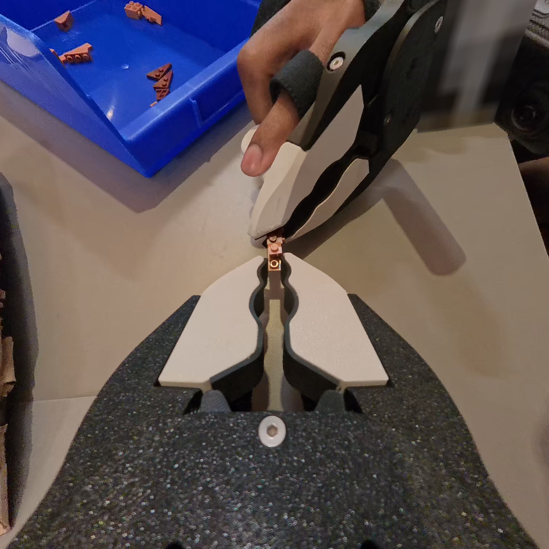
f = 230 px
Q: distance from camera to the spot at x=213, y=166? (Unit: cm) Digits only.
A: 21.6
Q: whether the spot at x=16, y=399 is farther from the viewer than the spot at x=468, y=191
A: No.
Q: I'm trying to figure out how much farther back the spot at x=3, y=184 is than the spot at x=1, y=527. Any idea? (Unit: cm) Digits only.
A: 8.5
Q: Which is nearer to the camera, would you say: the spot at x=505, y=210 or the spot at x=76, y=395?
A: spot at x=76, y=395
Q: Give me the direct distance from the spot at x=213, y=166 to the spot at x=1, y=527. (Unit: cm) Digits only.
A: 26.0
